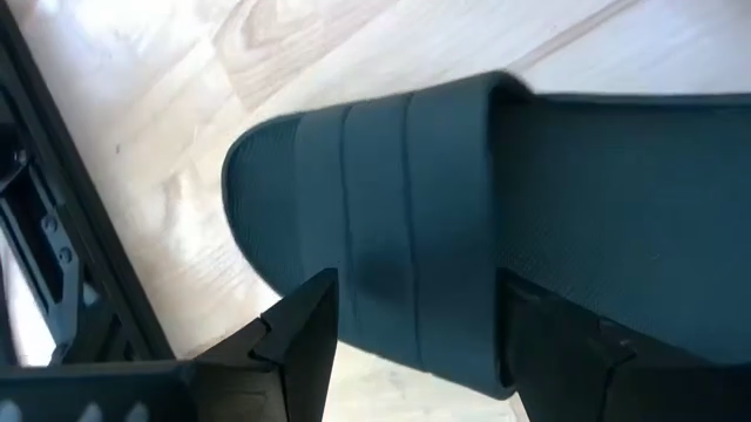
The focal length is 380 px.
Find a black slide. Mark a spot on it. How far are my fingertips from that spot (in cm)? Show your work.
Where the fingertips would meet: at (413, 280), depth ≈ 11.0 cm
Black slide: at (437, 185), depth ≈ 10.5 cm
Forward = object depth − fingertip depth = 10.5 − 11.0 = -0.5 cm
Right of the fingertips ≈ 0.6 cm
Down from the fingertips ≈ -2.7 cm
Distance = √(forward² + right² + down²) = √((-0.5)² + 0.6² + (-2.7)²) = 2.8 cm
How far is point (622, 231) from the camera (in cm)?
12.6
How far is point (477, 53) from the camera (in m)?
0.14
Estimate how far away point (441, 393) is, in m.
0.17
